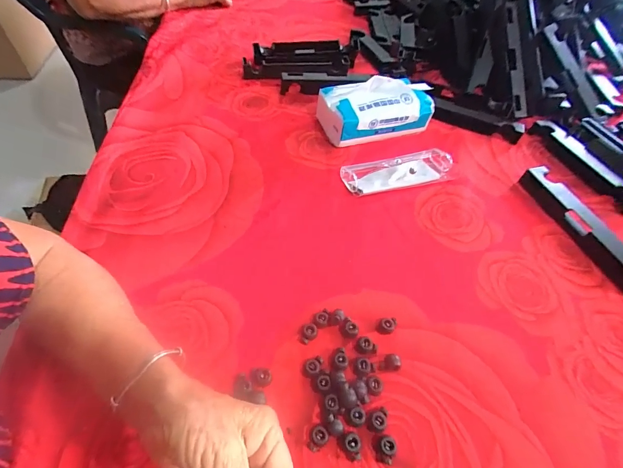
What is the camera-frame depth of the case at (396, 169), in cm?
45.5
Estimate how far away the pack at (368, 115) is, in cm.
50.3
